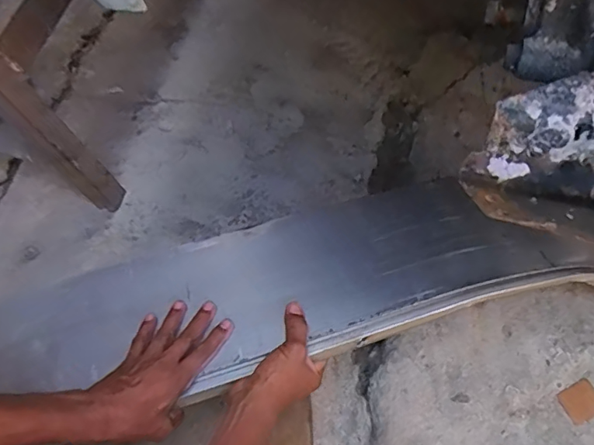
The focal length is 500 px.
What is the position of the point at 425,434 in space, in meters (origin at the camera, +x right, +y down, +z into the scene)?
(0.169, 0.281, 0.616)

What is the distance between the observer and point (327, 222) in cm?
67.5

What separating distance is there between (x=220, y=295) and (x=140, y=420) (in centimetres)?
17.2

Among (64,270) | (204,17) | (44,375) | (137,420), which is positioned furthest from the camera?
(204,17)

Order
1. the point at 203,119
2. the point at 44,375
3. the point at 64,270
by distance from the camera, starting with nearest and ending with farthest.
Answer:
the point at 44,375 < the point at 64,270 < the point at 203,119

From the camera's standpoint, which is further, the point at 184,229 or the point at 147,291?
the point at 184,229

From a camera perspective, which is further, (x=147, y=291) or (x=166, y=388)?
(x=147, y=291)

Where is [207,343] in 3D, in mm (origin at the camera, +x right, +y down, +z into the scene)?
(-99, 139, 575)

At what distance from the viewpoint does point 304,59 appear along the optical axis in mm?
998

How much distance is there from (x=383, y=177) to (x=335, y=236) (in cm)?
25.1

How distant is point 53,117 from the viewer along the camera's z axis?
765mm

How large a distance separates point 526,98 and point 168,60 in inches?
32.54

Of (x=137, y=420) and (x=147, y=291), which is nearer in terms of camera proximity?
(x=137, y=420)

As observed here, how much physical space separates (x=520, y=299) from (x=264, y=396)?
0.420 m

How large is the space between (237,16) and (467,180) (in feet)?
2.802

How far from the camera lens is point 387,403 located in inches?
25.47

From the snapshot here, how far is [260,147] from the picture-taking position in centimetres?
91.6

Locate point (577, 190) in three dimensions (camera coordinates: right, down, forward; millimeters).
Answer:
(169, -20, 282)

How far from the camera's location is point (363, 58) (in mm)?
994

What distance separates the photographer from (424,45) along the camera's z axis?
3.187 feet

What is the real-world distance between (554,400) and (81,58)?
1029mm

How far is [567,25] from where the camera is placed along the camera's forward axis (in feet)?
1.163

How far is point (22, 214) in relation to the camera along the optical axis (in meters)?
0.880
